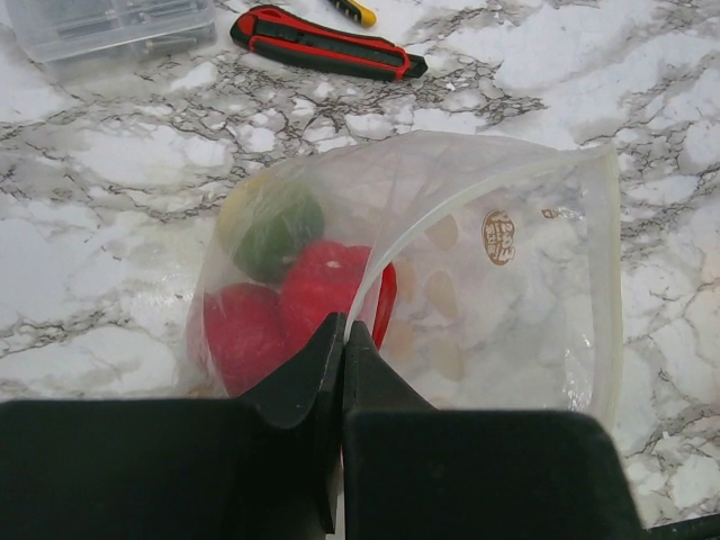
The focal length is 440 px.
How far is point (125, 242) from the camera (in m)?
0.333
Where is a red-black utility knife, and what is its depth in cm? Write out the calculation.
Position in the image: (268, 30)
Edges: (237, 22), (418, 76)
Size in pixels = √((418 − 237)² + (76 − 22)²) = 189 px
Physical size ≈ 15.2 cm
Depth = focal length × physical size ÷ size in pixels = 440 × 15.2 ÷ 189 = 35.4 cm
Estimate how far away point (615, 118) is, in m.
0.406
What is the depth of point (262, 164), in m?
0.353
